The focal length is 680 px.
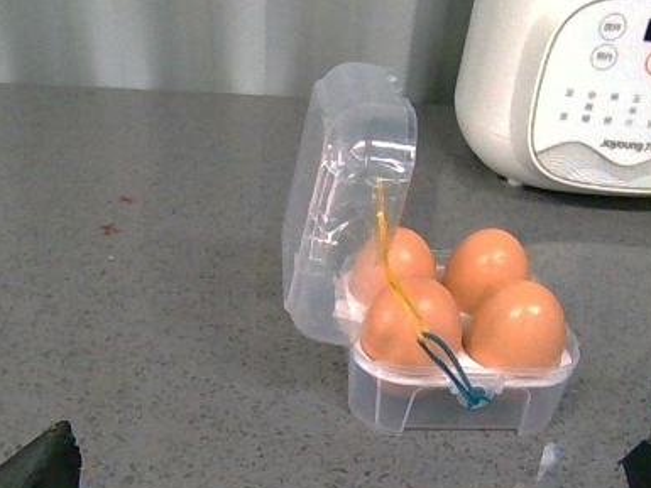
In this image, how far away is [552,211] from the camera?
525mm

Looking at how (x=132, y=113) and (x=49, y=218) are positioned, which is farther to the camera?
(x=132, y=113)

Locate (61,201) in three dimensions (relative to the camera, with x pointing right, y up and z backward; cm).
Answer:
(-18.9, 3.0, -48.0)

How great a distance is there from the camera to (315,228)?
25.4 centimetres

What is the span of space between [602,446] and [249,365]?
163 mm

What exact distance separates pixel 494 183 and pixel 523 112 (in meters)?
0.091

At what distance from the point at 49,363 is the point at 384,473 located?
0.545ft

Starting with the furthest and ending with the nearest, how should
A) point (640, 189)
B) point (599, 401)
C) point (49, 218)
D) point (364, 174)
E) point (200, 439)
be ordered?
point (640, 189), point (49, 218), point (599, 401), point (200, 439), point (364, 174)

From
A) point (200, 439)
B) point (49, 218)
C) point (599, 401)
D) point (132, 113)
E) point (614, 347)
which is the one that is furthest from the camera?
point (132, 113)

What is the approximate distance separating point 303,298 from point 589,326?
0.195m

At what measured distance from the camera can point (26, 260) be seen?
0.401 m

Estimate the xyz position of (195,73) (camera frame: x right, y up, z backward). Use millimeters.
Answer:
(-143, 185, -751)

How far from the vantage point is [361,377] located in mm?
280

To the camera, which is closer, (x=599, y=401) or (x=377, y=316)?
(x=377, y=316)

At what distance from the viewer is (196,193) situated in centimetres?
50.8

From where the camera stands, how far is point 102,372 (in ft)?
1.017

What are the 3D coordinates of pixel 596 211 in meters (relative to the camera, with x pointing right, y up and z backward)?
(0.207, 0.024, -0.530)

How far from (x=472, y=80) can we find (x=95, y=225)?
314 mm

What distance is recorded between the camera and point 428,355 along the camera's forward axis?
0.270m

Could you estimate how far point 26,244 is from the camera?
418 millimetres

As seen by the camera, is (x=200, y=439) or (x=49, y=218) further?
(x=49, y=218)

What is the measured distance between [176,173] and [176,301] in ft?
0.658

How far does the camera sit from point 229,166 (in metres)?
0.568
